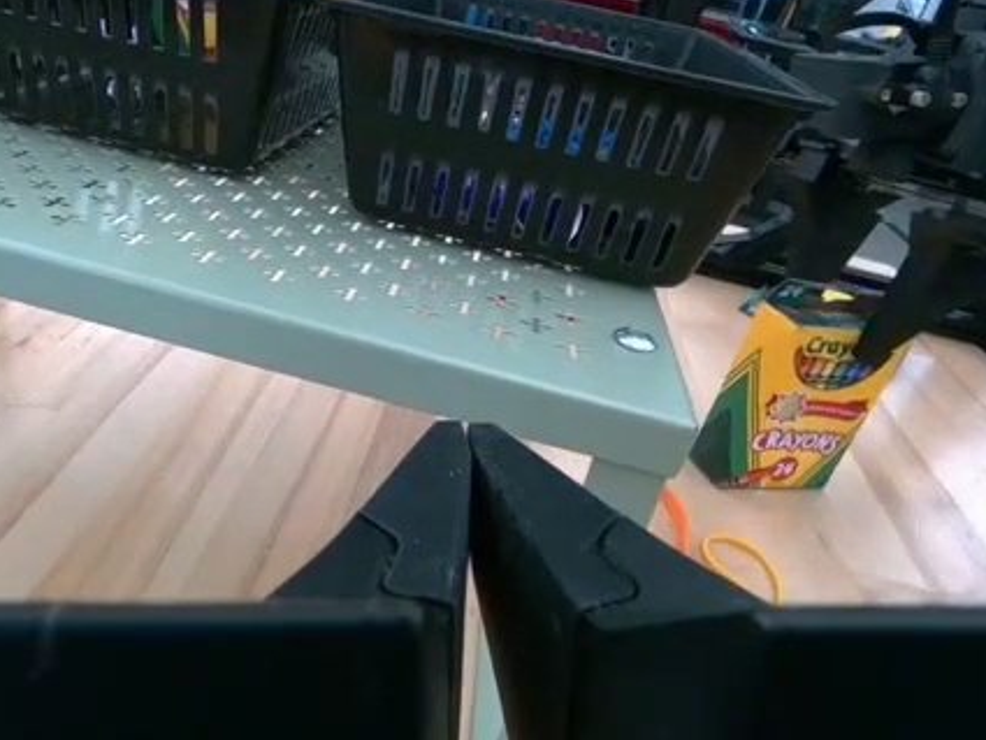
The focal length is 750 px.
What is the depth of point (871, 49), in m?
0.337
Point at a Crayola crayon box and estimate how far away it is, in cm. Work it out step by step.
Position in the image: (799, 393)
Edges: (758, 488), (847, 294)
Span in the image = √((847 − 758)² + (488 − 294)²) = 213 px
True span ≈ 10.8 cm
Depth = focal length × true span / span in the image = 750 × 10.8 / 213 = 38.0 cm
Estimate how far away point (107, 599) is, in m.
0.260
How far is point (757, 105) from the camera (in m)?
0.154
